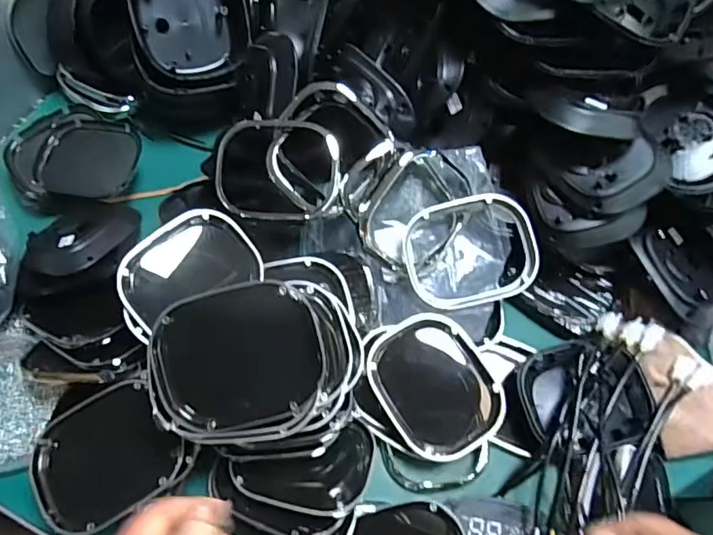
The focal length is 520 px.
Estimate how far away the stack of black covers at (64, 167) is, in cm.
68.5
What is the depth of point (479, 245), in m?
0.578
